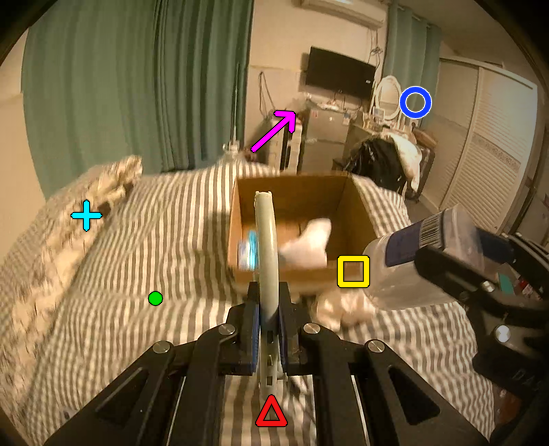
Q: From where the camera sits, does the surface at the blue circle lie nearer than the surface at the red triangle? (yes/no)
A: no
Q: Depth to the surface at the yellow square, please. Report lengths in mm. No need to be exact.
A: roughly 277 mm
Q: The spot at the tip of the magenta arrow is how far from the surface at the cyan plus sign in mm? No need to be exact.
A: roughly 1871 mm
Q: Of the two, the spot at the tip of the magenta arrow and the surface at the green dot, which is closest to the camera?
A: the surface at the green dot
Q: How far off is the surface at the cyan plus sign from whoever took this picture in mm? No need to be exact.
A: roughly 360 mm
